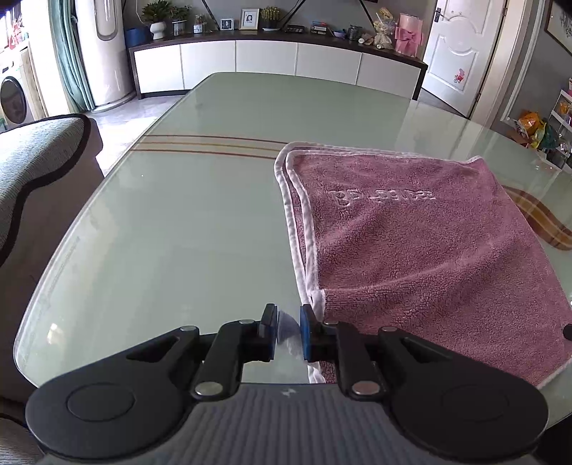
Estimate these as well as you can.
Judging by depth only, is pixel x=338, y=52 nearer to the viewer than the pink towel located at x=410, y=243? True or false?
false
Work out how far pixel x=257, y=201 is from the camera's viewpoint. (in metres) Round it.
The z-distance from the camera to pixel x=257, y=201 is 0.26m.
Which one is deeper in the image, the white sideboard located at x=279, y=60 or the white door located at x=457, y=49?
Of the white door located at x=457, y=49 and the white sideboard located at x=279, y=60, the one sitting further away is the white door.
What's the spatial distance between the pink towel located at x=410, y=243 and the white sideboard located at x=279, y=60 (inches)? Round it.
The 3D distance between the pink towel located at x=410, y=243 and the white sideboard located at x=279, y=60 comes to 60in.
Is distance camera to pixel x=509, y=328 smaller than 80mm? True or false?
false
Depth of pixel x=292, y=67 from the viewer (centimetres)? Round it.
Looking through the camera, pixel x=292, y=67 is about 131cm away.
